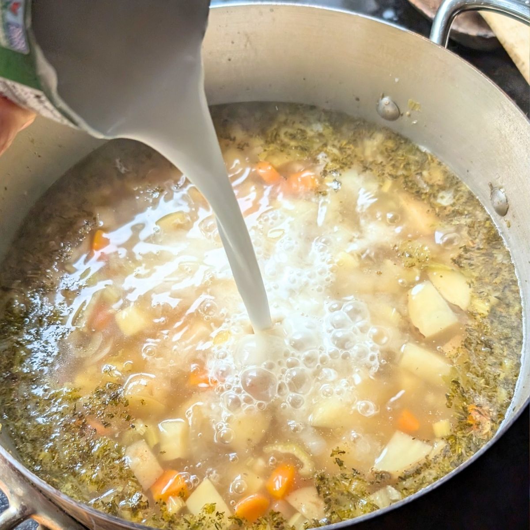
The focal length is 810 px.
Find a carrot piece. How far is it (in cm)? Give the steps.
Pixel: (169, 486)
Edges: (151, 492), (185, 481)
Span in pixels = sqrt((185 - 151)**2 + (492 - 481)**2) = 36 px
True span ~ 1.6 cm
Depth = focal length * true span / span in pixels = 810 * 1.6 / 36 = 36.0 cm
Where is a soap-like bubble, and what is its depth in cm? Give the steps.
Pixel: (259, 384)
Edges: (244, 371), (274, 395)
Span in pixels = sqrt((274 - 244)**2 + (395 - 371)**2) = 38 px
True span ~ 1.8 cm
Depth = focal length * true span / span in pixels = 810 * 1.8 / 38 = 38.4 cm
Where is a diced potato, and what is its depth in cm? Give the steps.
Pixel: (429, 310)
Edges: (415, 285), (442, 331)
Span in pixels = sqrt((442 - 415)**2 + (331 - 285)**2) = 53 px
True span ~ 2.6 cm
Depth = focal length * true span / span in pixels = 810 * 2.6 / 53 = 39.7 cm
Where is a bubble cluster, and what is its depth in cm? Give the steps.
Pixel: (298, 362)
Edges: (217, 390), (386, 330)
Span in pixels = sqrt((386 - 217)**2 + (390 - 330)**2) = 179 px
True span ~ 8.6 cm
Depth = focal length * true span / span in pixels = 810 * 8.6 / 179 = 38.9 cm
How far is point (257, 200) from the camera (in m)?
0.445
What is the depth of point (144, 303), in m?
0.410
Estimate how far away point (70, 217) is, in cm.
43.8
